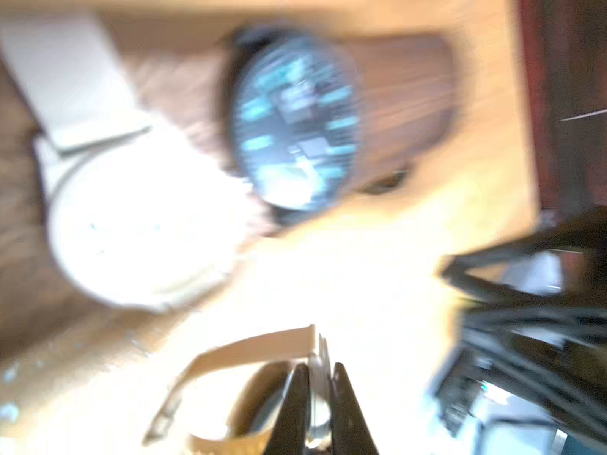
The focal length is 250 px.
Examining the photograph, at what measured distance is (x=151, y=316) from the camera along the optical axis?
12.9cm

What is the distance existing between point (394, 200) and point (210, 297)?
16.6cm

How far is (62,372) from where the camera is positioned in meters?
0.112

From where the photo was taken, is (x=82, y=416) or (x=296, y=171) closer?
(x=296, y=171)

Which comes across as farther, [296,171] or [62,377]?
[62,377]

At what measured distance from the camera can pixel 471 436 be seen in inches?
10.88

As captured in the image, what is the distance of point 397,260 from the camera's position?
228 millimetres

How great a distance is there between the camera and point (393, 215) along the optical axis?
0.224 metres

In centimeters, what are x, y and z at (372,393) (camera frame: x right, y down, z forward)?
(6.0, 13.3, 21.5)

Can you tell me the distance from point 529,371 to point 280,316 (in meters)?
0.125

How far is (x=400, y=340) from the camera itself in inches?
9.14

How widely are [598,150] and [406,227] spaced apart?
1.273 feet

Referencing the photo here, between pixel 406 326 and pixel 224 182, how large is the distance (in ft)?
0.755

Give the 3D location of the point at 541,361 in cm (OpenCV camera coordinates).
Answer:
(8.7, 4.6, 8.8)

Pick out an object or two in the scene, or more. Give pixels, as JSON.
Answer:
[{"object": "beige-strapped watch", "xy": [249, 346]}]

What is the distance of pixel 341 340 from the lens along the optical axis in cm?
19.5

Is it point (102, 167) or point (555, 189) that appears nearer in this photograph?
point (102, 167)

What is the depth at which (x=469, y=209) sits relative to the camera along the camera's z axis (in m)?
0.296
